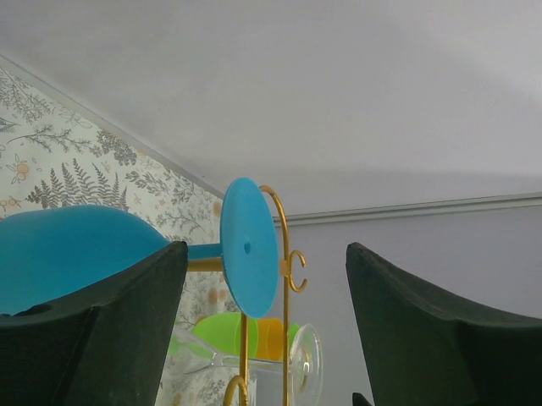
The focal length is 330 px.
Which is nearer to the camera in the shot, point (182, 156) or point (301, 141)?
point (301, 141)

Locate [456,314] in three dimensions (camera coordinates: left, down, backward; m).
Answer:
(-0.040, 0.023, -0.070)

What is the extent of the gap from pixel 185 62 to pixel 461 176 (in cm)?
61.3

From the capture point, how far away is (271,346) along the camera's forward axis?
649 millimetres

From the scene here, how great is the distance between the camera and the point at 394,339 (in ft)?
0.304

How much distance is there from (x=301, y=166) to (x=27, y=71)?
462 mm

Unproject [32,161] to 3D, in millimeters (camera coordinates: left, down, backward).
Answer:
(300, -58, -406)

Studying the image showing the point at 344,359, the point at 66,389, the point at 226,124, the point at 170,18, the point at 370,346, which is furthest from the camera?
the point at 344,359

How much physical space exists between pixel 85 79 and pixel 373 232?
2.539ft

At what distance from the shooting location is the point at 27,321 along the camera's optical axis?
0.060 metres

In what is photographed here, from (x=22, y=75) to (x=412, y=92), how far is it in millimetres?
503

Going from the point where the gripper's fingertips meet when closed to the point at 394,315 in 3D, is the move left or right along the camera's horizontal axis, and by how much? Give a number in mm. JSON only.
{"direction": "right", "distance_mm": 38}

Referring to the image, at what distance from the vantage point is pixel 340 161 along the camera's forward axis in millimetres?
651

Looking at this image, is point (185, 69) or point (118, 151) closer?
point (185, 69)

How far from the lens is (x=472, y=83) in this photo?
0.425m

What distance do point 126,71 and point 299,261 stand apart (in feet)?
2.371

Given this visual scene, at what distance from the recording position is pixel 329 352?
2.928 ft

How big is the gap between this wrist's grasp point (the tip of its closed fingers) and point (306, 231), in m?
0.874

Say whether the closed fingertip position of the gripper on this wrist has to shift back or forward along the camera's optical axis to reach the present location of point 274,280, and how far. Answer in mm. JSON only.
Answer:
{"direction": "forward", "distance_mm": 48}

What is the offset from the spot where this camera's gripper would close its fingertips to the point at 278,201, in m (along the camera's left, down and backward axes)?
(-0.007, -0.023, -0.101)

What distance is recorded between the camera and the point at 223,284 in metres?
0.782

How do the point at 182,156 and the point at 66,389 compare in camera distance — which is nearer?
the point at 66,389

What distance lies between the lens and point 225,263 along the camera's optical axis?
5.42 inches

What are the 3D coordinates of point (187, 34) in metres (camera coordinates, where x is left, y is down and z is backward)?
(0.094, -0.189, -0.356)

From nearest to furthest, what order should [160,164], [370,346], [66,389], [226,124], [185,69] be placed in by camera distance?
1. [66,389]
2. [370,346]
3. [185,69]
4. [226,124]
5. [160,164]

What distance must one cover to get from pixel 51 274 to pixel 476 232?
3.033ft

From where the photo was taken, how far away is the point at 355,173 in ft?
2.329
